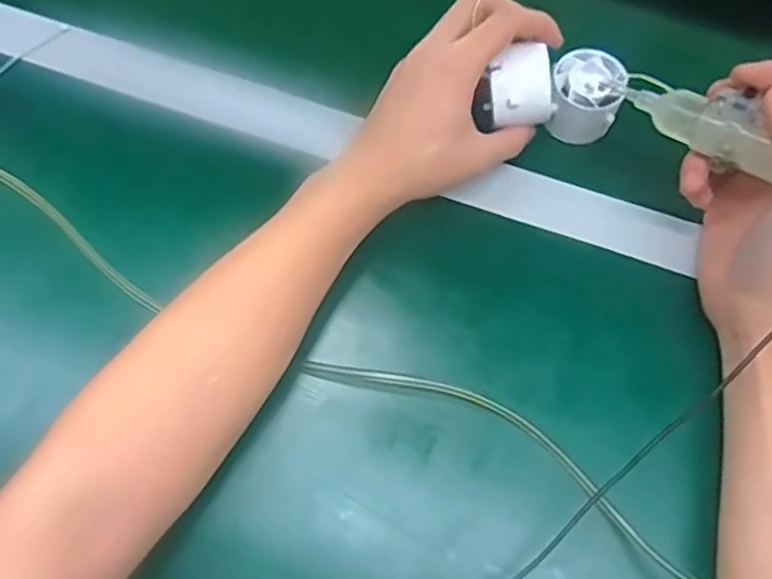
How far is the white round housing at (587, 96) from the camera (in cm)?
46.2
